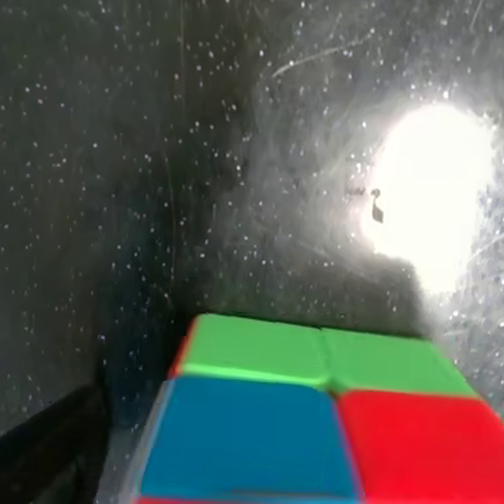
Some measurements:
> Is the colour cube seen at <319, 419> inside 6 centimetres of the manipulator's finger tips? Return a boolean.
True
